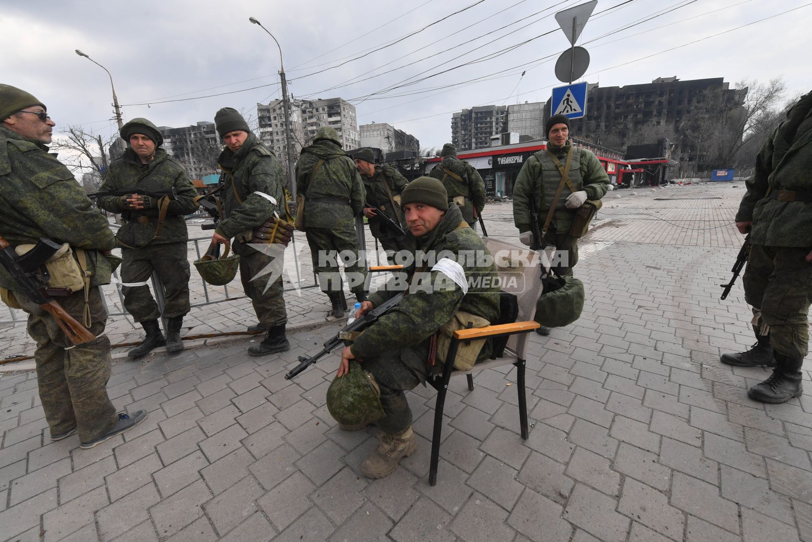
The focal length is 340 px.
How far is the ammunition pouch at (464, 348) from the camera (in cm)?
180.2
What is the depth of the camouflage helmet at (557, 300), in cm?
184.2
